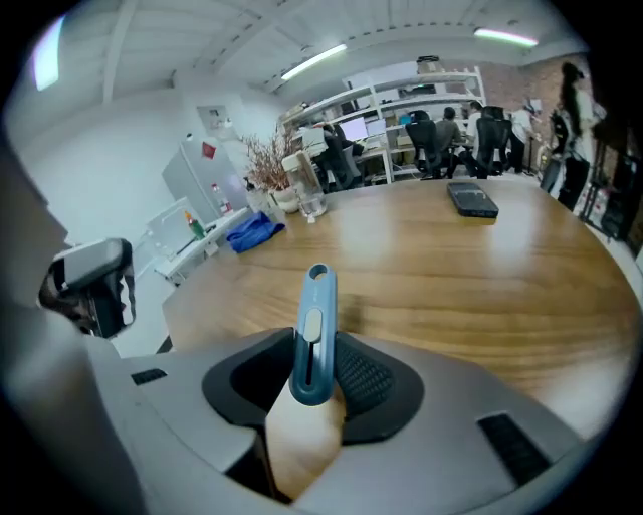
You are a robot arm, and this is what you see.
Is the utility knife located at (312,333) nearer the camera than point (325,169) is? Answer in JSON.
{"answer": true}

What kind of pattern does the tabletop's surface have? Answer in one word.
Woodgrain

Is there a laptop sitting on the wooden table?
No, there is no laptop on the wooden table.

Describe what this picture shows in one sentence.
A gripper holds a blue utility knife in front of a wooden table with a dark phone on it, in a bright office where people are sitting at desks in the background.

